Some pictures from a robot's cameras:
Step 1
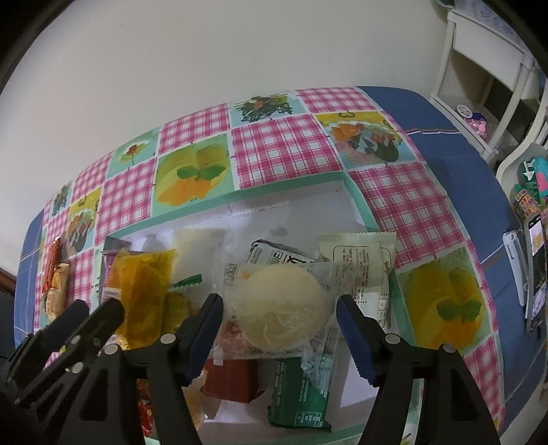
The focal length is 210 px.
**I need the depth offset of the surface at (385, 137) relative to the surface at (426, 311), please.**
The distance from the camera to the surface at (385, 137) minus the distance to the surface at (426, 311) comes out to 8.8 centimetres.

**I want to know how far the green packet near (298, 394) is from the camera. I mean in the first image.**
The green packet near (298, 394) has a depth from the camera of 11.8 centimetres.

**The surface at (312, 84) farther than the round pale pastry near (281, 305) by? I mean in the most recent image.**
Compared with the round pale pastry near (281, 305), the surface at (312, 84) is farther from the lens by 20.0 centimetres.

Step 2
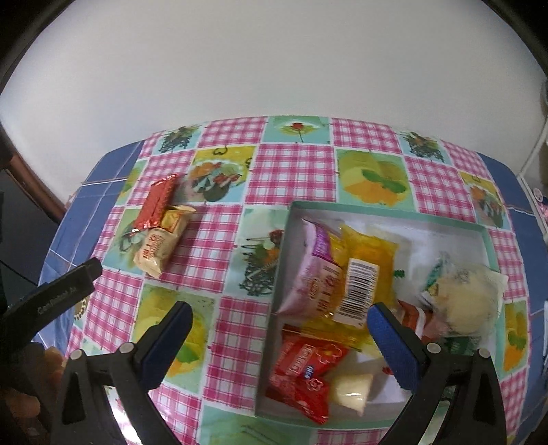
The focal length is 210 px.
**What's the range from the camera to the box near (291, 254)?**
From the viewpoint of this photo, the box near (291, 254) is 22.1 centimetres away.

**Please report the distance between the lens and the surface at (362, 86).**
In camera coordinates, the surface at (362, 86) has a depth of 27.5 centimetres.

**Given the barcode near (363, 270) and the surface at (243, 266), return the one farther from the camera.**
Of the barcode near (363, 270) and the surface at (243, 266), the more distant from the viewpoint is the surface at (243, 266).

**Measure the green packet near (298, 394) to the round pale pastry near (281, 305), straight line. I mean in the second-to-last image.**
The distance of the green packet near (298, 394) from the round pale pastry near (281, 305) is about 7.7 centimetres.

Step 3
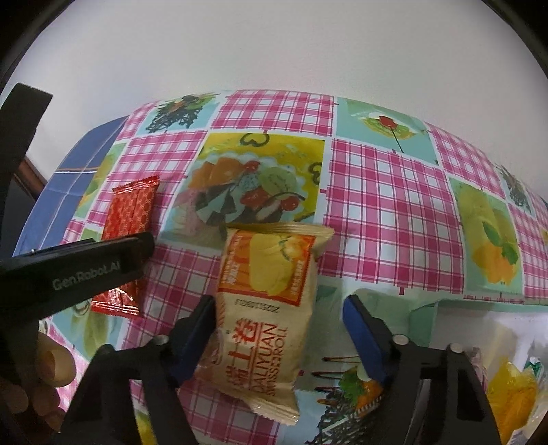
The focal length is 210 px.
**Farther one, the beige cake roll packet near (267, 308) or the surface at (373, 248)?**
Depth comparison of the beige cake roll packet near (267, 308) and the surface at (373, 248): the farther is the surface at (373, 248).

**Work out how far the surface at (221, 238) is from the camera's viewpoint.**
Looking through the camera, the surface at (221, 238) is about 14.1 centimetres away.

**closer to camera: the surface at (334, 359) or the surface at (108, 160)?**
Comparing how far the surface at (334, 359) and the surface at (108, 160) are from the camera, the nearer is the surface at (334, 359).

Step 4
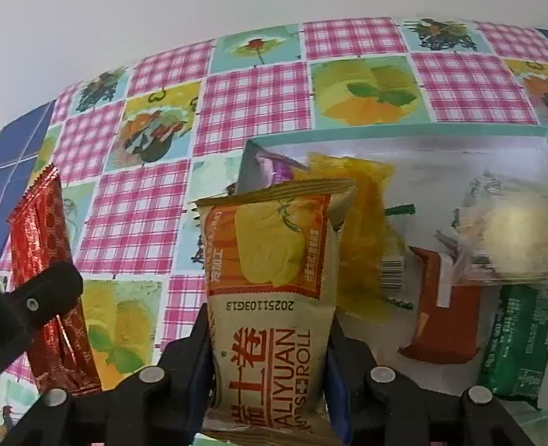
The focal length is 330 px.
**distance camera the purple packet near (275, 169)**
The purple packet near (275, 169) appears at a camera distance of 23.4 centimetres.

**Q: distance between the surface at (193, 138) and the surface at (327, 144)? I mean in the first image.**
The segment joining the surface at (193, 138) and the surface at (327, 144) has a length of 19.6 centimetres.

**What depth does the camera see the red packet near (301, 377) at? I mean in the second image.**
The red packet near (301, 377) appears at a camera distance of 13.6 centimetres.

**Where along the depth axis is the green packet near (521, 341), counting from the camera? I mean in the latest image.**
The estimated depth of the green packet near (521, 341) from the camera is 15.1 centimetres.

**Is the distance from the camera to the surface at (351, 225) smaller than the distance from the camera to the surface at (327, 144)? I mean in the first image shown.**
Yes.

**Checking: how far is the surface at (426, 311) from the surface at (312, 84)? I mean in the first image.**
In the real scene, the surface at (426, 311) and the surface at (312, 84) are separated by 38.9 centimetres, point to point.

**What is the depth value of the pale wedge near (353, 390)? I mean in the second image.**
The depth of the pale wedge near (353, 390) is 13.3 centimetres.

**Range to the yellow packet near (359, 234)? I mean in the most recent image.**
From where the picture was taken, the yellow packet near (359, 234) is about 18.0 centimetres away.

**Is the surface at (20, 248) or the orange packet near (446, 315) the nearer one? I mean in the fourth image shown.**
The nearer to the camera, of the surface at (20, 248) and the orange packet near (446, 315), is the surface at (20, 248).

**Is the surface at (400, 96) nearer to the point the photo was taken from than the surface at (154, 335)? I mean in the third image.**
No.

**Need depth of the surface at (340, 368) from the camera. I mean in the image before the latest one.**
The distance from the camera to the surface at (340, 368) is 10.3 centimetres.

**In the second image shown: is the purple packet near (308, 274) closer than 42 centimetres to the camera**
Yes.

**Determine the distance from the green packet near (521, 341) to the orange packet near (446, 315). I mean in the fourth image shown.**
A straight line from the green packet near (521, 341) to the orange packet near (446, 315) would be 5.6 centimetres long.

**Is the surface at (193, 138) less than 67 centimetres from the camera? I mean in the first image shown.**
Yes.

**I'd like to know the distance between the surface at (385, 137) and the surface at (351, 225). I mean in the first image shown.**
The distance from the surface at (385, 137) to the surface at (351, 225) is 16.2 centimetres.

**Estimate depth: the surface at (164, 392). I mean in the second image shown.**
The distance from the camera to the surface at (164, 392) is 16.9 centimetres.

